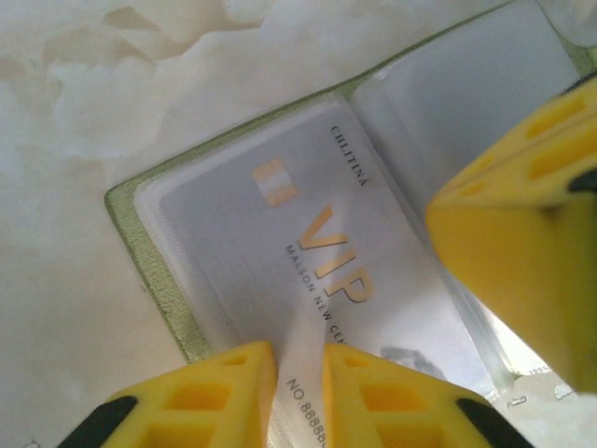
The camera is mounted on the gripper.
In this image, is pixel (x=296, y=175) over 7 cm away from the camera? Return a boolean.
true
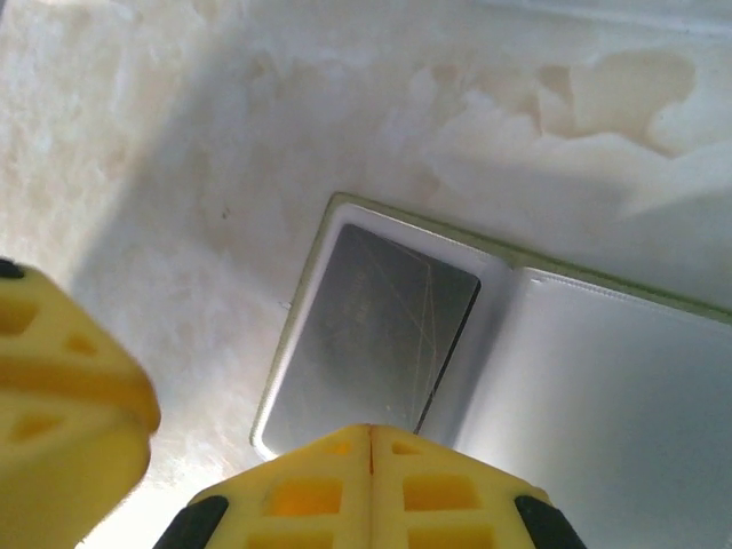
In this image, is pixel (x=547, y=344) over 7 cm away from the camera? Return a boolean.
true
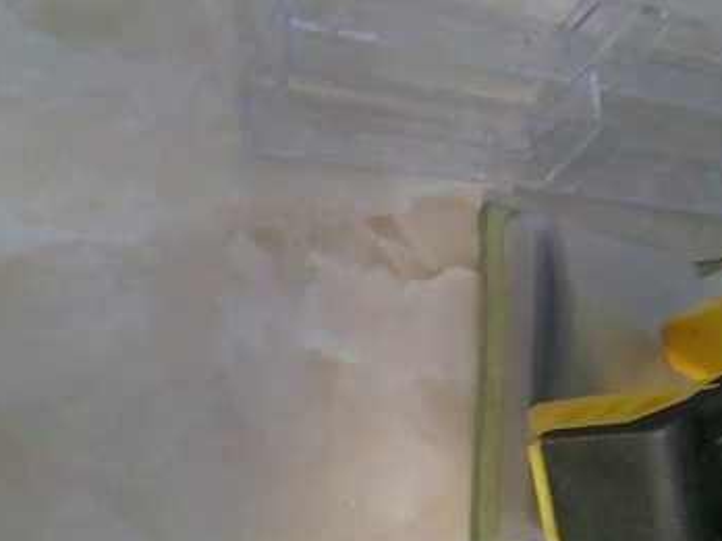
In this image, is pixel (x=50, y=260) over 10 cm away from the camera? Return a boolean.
true
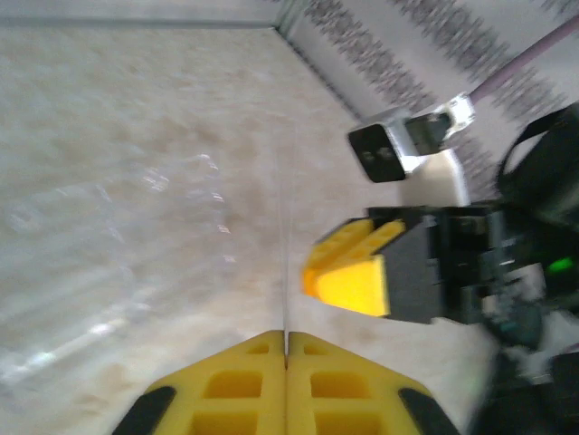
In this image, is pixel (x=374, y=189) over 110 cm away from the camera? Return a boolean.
false
